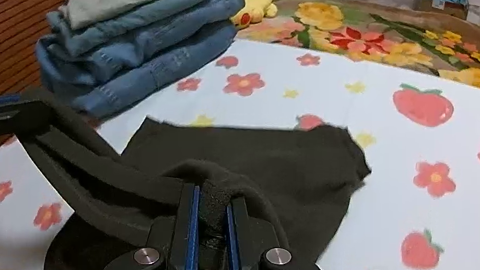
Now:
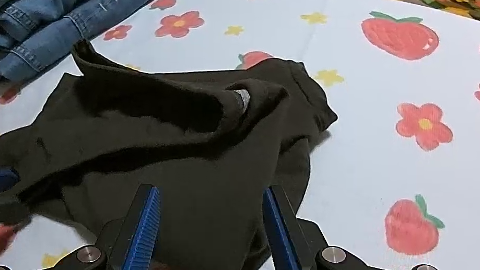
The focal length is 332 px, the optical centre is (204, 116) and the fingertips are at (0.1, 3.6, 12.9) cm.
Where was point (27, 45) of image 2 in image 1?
[111, 86]
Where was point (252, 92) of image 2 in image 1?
[308, 149]
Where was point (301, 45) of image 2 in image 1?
[344, 110]
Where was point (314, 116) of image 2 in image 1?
[356, 170]
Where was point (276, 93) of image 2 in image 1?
[327, 151]
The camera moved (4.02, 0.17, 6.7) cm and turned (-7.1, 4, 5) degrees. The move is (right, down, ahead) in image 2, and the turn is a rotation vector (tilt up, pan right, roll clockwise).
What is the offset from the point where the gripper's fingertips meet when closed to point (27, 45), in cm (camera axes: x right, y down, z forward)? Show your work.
Match in image 1: (111, 86)
Lens distortion: too large to triangulate
Estimated depth ≈ 29.5 cm
Right of the camera ≈ -17.9 cm
Down from the camera ≈ -7.2 cm
Offset = (right, down, depth) − fingertips = (-17.9, -7.2, 29.5) − (0.1, 3.6, 12.9) = (-18.0, -10.8, 16.6) cm
Between the fingers? no
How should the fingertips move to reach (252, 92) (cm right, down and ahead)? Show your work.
Match in image 1: (308, 149)
Lens distortion: too large to triangulate
Estimated depth ≈ 17.9 cm
Right of the camera = (x − centre x) × depth / focal length = (252 − 204) × 17.9 / 332 = 2.6 cm
Down from the camera = (y − centre y) × depth / focal length = (92 − 116) × 17.9 / 332 = -1.3 cm
Offset = (right, down, depth) − fingertips = (2.6, -1.3, 17.9) − (0.1, 3.6, 12.9) = (2.5, -4.9, 5.0) cm
Between the fingers? no
